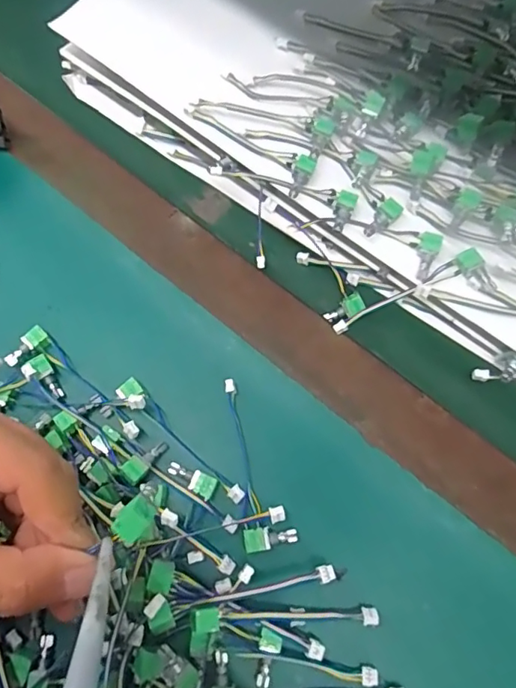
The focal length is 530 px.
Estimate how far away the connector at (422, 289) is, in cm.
32.7
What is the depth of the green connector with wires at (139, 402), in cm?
30.7
